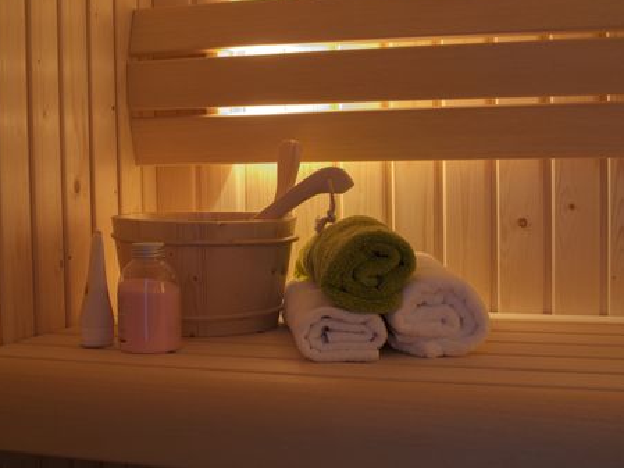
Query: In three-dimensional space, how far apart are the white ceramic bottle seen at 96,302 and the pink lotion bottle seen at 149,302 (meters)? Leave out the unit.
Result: 0.12
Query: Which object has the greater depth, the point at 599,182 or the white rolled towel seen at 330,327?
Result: point at 599,182
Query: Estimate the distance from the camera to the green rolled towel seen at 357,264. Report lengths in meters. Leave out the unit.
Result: 1.53
